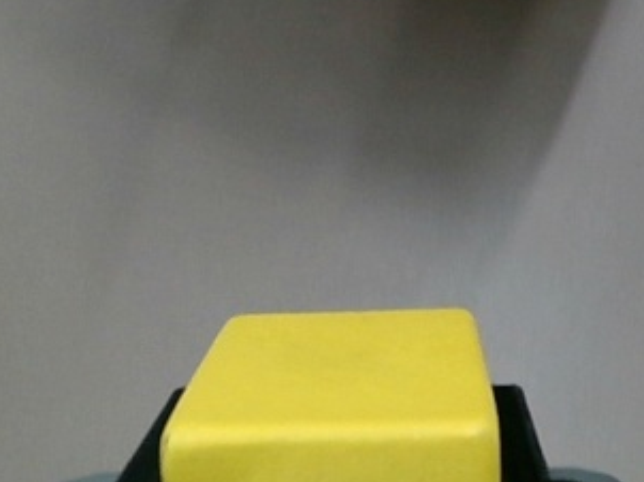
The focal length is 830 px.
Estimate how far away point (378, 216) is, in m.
0.37
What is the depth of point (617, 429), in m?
0.36
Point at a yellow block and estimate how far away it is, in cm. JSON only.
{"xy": [333, 453], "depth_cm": 11.9}
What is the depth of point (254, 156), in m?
0.38
